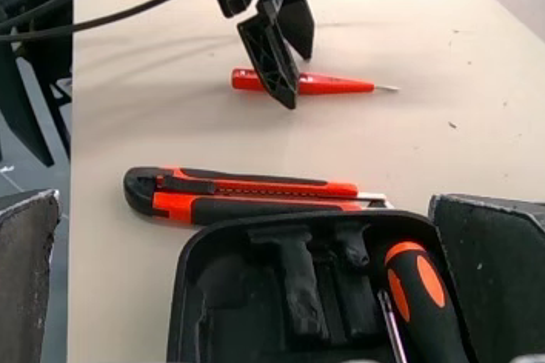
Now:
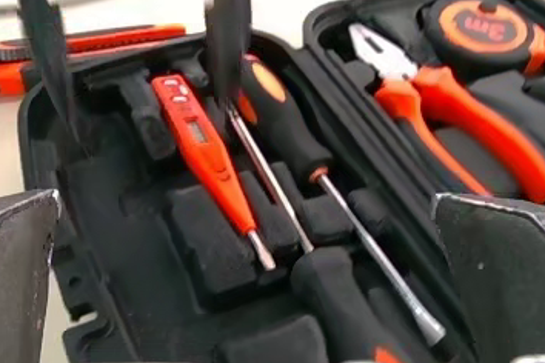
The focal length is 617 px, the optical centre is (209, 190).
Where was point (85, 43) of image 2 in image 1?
[256, 187]
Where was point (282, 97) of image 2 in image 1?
[441, 301]
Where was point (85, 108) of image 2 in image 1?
[242, 258]
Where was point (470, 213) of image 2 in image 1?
on the gripper
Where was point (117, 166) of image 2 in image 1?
[259, 326]
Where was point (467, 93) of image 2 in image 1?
out of view
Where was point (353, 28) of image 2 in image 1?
hidden
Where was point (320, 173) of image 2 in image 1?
out of view
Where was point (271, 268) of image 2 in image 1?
out of view
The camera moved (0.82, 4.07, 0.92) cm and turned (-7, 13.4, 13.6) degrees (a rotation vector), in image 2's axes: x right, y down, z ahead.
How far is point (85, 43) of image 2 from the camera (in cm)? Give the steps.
Match in image 1: (256, 187)
Lens distortion: small
Without the rotation = (256, 187) rotated by (7, -13.4, -13.6) degrees = (101, 117)
Parallax in y = 117 − 43 = 74 px
Pixels from centre = 117 − 190 = -73 px
Depth = (focal length × move down − pixels from centre × move ahead) / parallax = (617 × 4.07 − (-73) × 0.92) / 74 = (2511.19 − (-67.16)) / 74 = 2578.35 / 74 = 34.8 cm
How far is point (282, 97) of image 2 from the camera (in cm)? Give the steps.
Match in image 1: (441, 301)
Lens distortion: small
Without the rotation = (441, 301) rotated by (7, -13.4, -13.6) degrees = (296, 183)
Parallax in y = 183 − 97 = 86 px
Pixels from centre = 183 − 190 = -7 px
Depth = (focal length × move down − pixels from centre × move ahead) / parallax = (617 × 4.07 − (-7) × 0.92) / 86 = (2511.19 − (-6.44)) / 86 = 2517.63 / 86 = 29.3 cm
